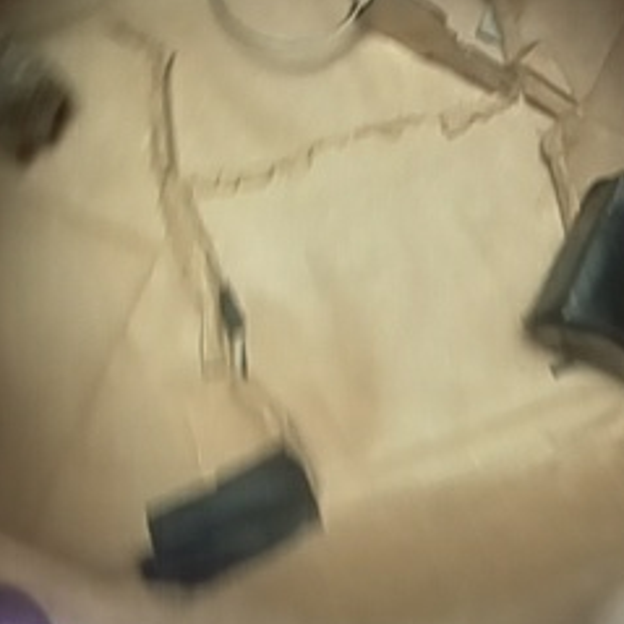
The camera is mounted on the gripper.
**Question:** I need the length of the short black tape strip near column 233, row 513. In cm, please.
**Answer:** 5.6 centimetres

**Question:** Please tell me the depth of the short black tape strip near column 233, row 513 as seen from the camera. In cm, please.
**Answer:** 25.0 centimetres

**Question:** need width of the short black tape strip near column 233, row 513
In cm, please.
**Answer:** 2.4 centimetres

**Question:** Depth to the crumpled brown paper basin near column 361, row 562, please. In cm, please.
**Answer:** 23.7 centimetres

